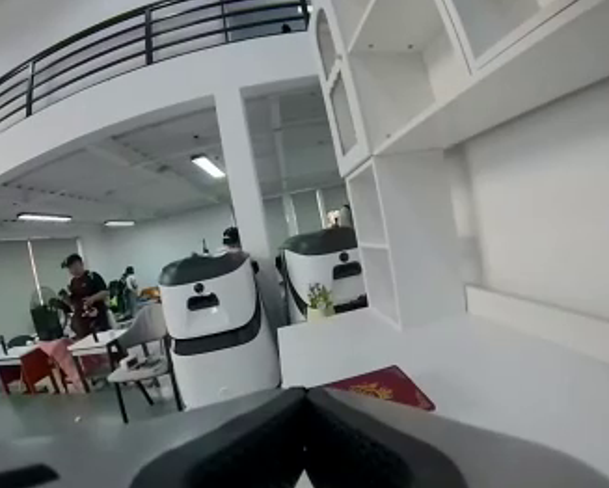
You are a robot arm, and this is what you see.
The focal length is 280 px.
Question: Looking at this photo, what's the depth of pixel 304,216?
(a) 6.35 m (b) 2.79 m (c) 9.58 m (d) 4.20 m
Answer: (d)

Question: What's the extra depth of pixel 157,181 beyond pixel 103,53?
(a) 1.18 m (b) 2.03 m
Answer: (b)

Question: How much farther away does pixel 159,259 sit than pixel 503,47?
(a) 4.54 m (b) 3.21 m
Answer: (a)

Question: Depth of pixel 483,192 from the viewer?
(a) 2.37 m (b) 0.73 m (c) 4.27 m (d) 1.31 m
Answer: (b)

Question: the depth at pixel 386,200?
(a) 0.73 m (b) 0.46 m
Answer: (a)

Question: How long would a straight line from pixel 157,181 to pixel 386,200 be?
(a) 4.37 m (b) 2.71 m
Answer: (a)

